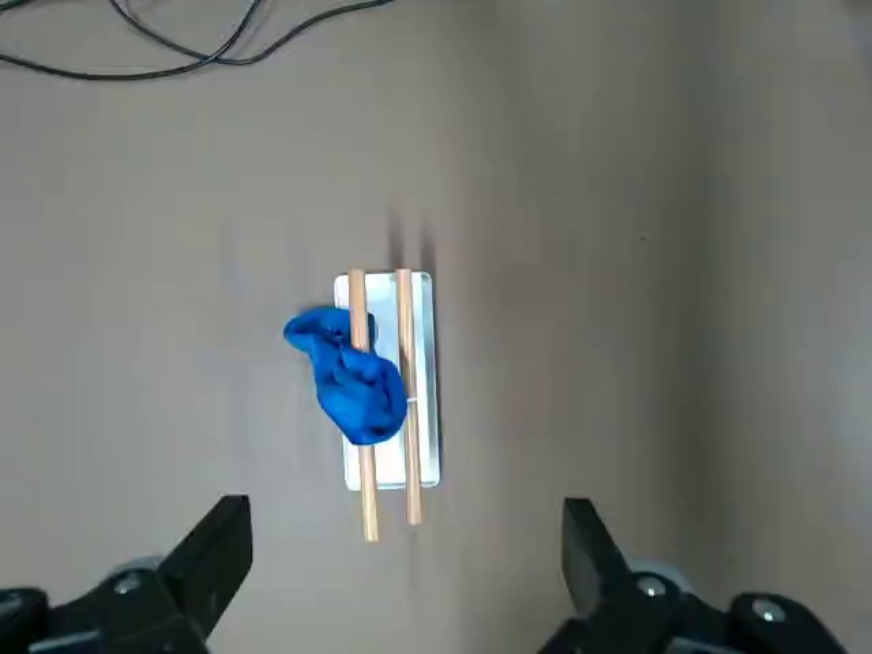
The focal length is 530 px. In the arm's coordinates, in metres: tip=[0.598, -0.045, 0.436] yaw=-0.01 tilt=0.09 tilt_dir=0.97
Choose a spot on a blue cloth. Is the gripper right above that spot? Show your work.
Blue cloth: pixel (361, 391)
Where the gripper would land: (417, 370)
Offset right in the image ≈ -0.046 m
Offset up in the image ≈ -0.010 m
Image right, in the arm's axes = (cos(yaw), sin(yaw)) = (cos(-0.01), sin(-0.01)) = (1.000, -0.010)
Image up, in the arm's axes = (-sin(yaw), cos(yaw)) = (0.010, 1.000)
Move = offset right × image right + offset up × image up = -0.046 × (1.000, -0.010) + (-0.010) × (0.010, 1.000) = (-0.046, -0.010) m
New position = tip + move = (0.598, -0.045) + (-0.046, -0.010) = (0.552, -0.055) m
Distance to move = √((-0.046)² + (-0.010)²) = 0.047 m
Lined up (within 0.02 m)? 0.047 ≥ 0.02, so no
